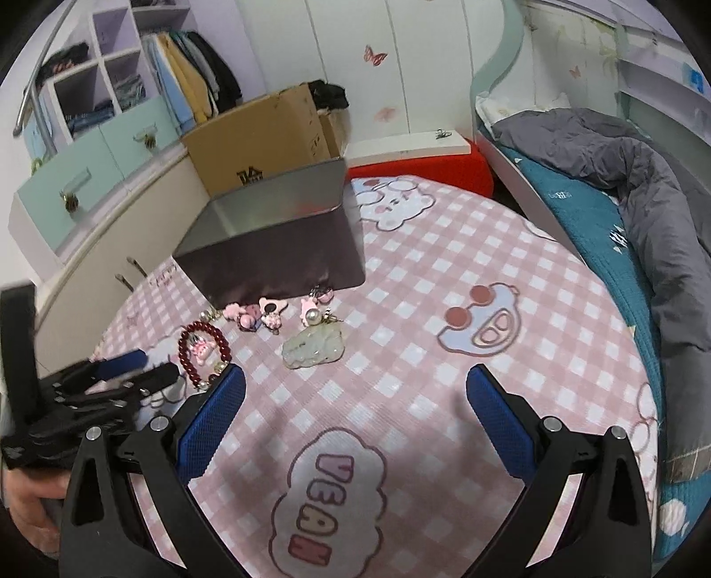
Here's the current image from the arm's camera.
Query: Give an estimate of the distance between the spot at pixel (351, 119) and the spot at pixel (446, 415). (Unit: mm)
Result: About 1555 mm
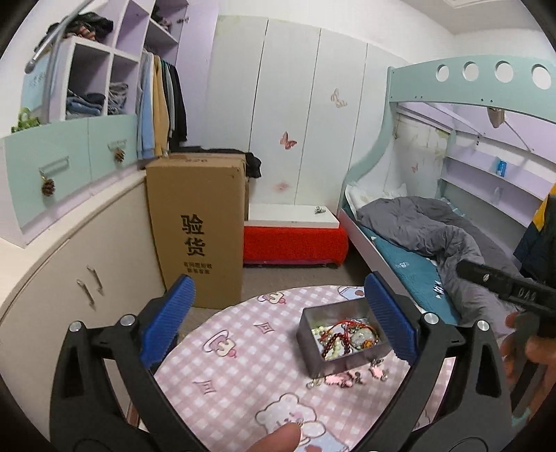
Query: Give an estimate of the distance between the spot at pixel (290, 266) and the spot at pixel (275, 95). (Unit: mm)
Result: About 1245 mm
